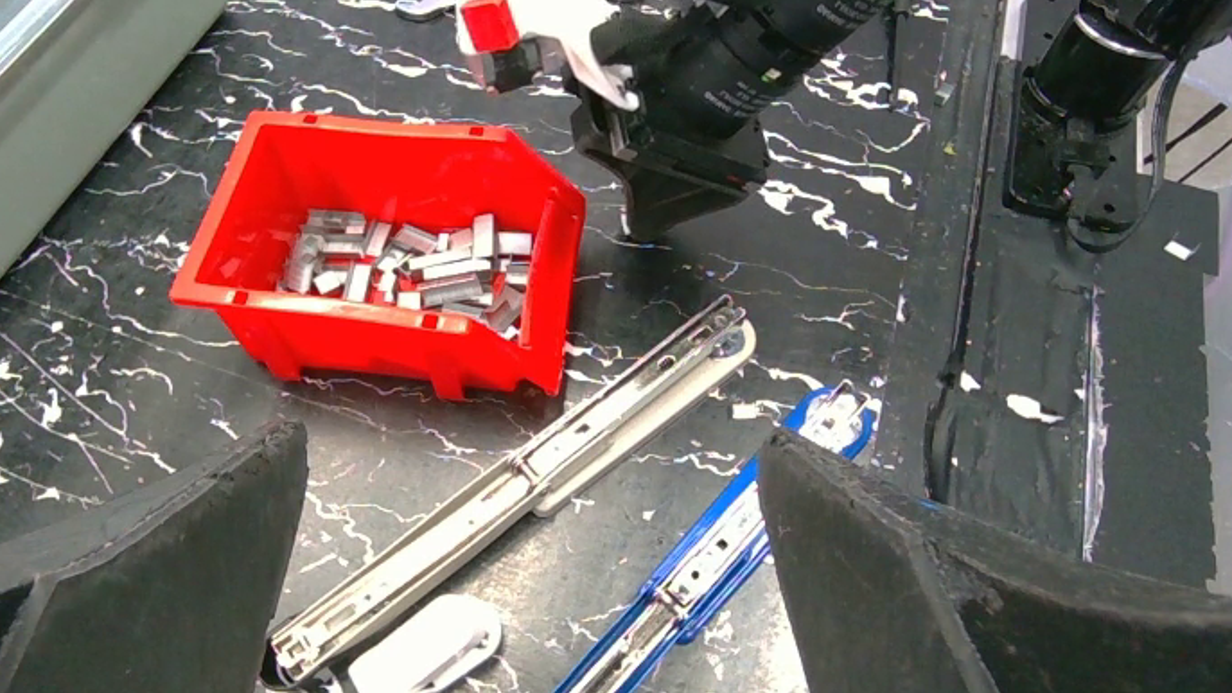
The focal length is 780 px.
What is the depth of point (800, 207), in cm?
46.2
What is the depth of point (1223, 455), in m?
0.38
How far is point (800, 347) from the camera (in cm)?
41.7
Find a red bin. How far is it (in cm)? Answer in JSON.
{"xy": [413, 175], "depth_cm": 42.5}
